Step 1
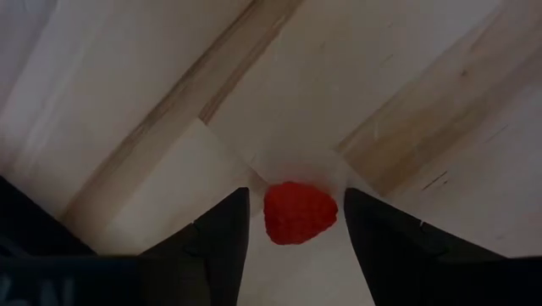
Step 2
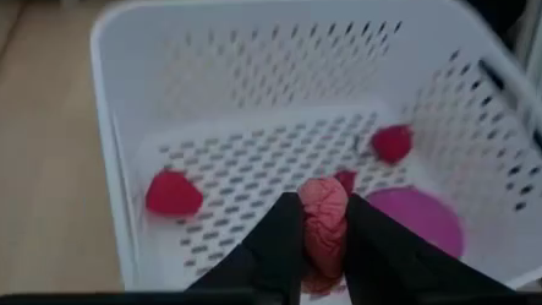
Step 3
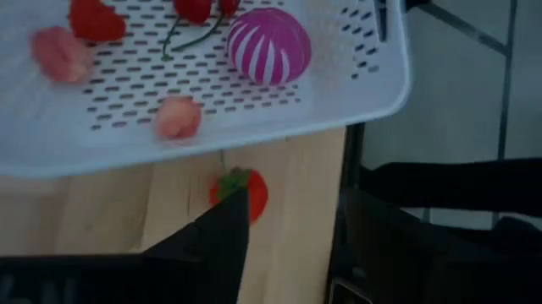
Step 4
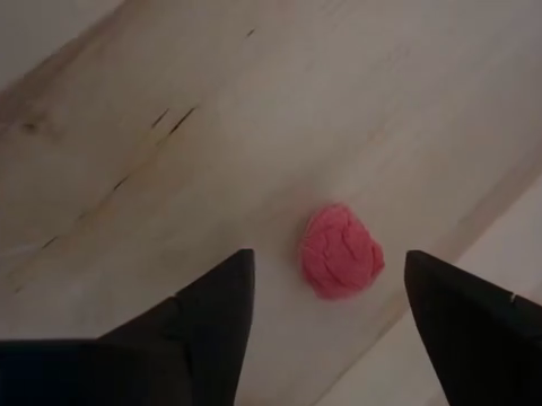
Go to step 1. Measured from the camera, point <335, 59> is 9.5 centimeters away.
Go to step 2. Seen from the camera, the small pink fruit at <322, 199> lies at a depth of 9.8 centimeters.
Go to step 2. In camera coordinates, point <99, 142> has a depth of 22.0 centimeters.
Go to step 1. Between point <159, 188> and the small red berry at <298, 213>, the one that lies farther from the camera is point <159, 188>.
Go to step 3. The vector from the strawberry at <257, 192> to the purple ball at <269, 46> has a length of 9.1 centimeters.
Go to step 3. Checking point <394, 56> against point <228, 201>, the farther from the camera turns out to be point <394, 56>.
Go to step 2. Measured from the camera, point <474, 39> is 22.2 centimeters away.
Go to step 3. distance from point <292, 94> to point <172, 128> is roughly 9.7 centimeters
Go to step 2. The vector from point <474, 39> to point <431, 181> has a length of 9.0 centimeters.
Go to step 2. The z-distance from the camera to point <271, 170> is 23.2 centimeters.
